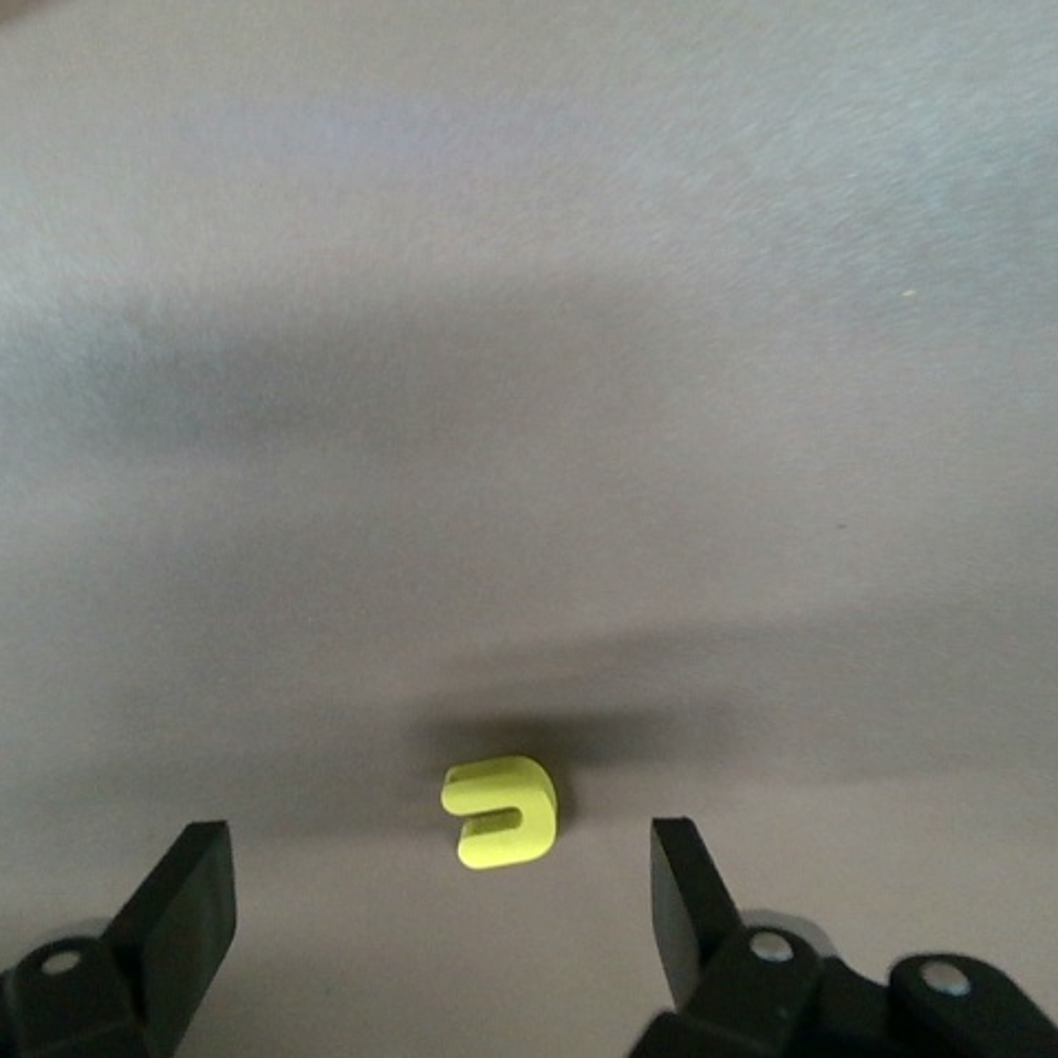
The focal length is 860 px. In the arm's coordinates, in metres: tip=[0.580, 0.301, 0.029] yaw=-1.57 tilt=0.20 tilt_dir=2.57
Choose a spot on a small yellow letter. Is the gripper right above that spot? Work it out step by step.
Small yellow letter: pixel (501, 812)
Where the gripper would land: (463, 758)
Error right in the image: about 0.009 m
Error up in the image: about -0.015 m
Image right, in the arm's axes = (cos(yaw), sin(yaw)) = (cos(-1.57), sin(-1.57)) = (0.001, -1.000)
Image up, in the arm's axes = (-sin(yaw), cos(yaw)) = (1.000, 0.001)
Move = error right * image right + error up * image up = 0.009 * (0.001, -1.000) + (-0.015) * (1.000, 0.001) = (-0.015, -0.009) m
Target = tip + move = (0.580, 0.301) + (-0.015, -0.009) = (0.565, 0.292) m
Length of the move = sqrt((-0.015)^2 + (-0.009)^2) = 0.017 m
Lined up (within 0.02 m)? 0.017 < 0.02, so yes
